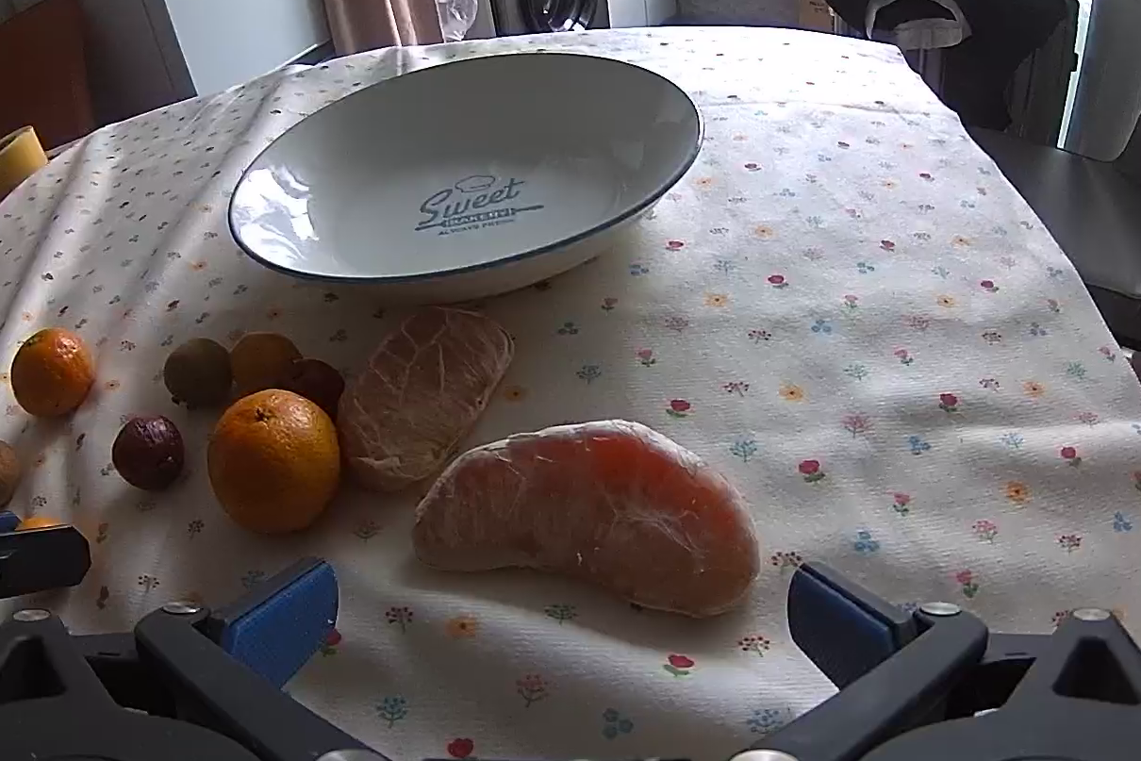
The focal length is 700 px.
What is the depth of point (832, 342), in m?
0.217
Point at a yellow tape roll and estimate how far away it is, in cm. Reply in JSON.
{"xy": [18, 155], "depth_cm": 43.7}
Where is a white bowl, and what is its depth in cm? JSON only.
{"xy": [479, 176], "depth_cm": 30.7}
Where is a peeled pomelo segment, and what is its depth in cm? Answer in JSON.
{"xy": [610, 504], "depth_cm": 16.7}
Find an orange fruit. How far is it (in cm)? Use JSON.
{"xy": [274, 449], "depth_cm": 17.3}
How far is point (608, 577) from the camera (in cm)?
16.2
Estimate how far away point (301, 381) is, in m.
0.208
